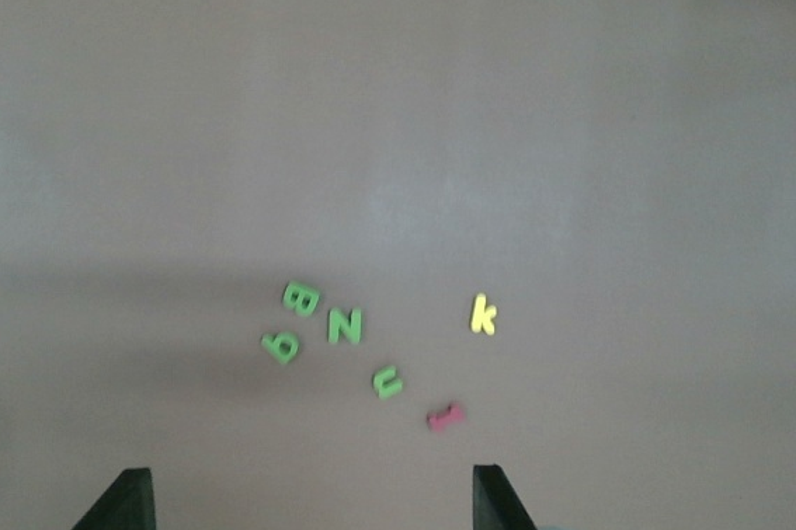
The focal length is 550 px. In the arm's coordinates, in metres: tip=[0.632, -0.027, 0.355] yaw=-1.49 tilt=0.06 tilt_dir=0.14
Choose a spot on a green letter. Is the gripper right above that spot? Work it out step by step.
Green letter: at (339, 324)
Where the gripper would land: (336, 321)
Gap right in the image ≈ 0.003 m
Gap up in the image ≈ -0.003 m
Image right, in the arm's axes = (cos(yaw), sin(yaw)) = (cos(-1.49), sin(-1.49)) = (0.081, -0.997)
Image up, in the arm's axes = (-sin(yaw), cos(yaw)) = (0.997, 0.081)
Move = gap right × image right + gap up × image up = 0.003 × (0.081, -0.997) + (-0.003) × (0.997, 0.081) = (-0.003, -0.003) m
Target = tip + move = (0.632, -0.027) + (-0.003, -0.003) = (0.629, -0.030) m
Distance to move = √((-0.003)² + (-0.003)²) = 0.004 m
Lined up (within 0.02 m)? 0.004 < 0.02, so yes
